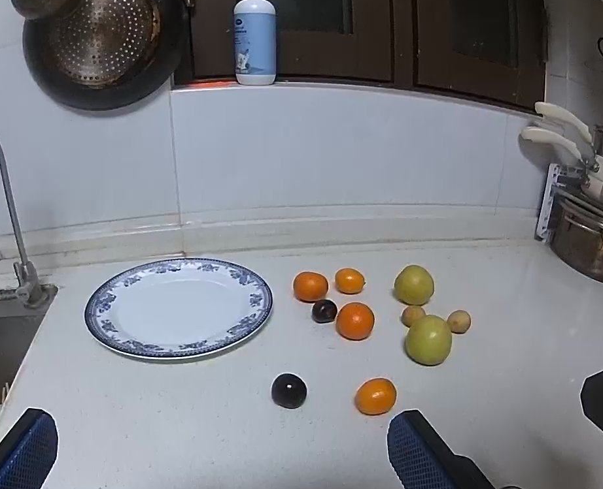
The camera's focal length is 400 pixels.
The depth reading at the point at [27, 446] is 6.8 centimeters.
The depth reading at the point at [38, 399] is 28.2 centimeters.
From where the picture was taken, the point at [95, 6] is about 38.3 centimeters away.
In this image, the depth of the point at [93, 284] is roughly 48.5 centimeters.
